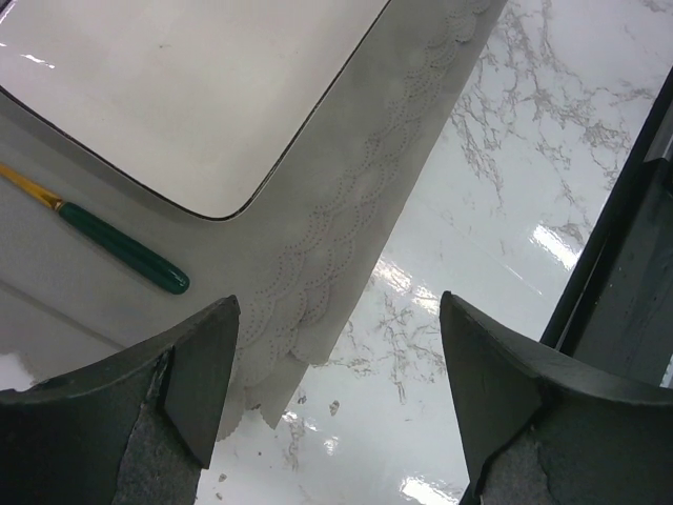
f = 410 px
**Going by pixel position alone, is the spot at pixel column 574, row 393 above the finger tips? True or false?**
false

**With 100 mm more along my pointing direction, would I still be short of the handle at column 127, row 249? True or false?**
false

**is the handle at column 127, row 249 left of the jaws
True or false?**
true

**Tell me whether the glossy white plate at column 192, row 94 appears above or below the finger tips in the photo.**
above

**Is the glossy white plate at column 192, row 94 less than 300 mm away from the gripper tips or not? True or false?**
true

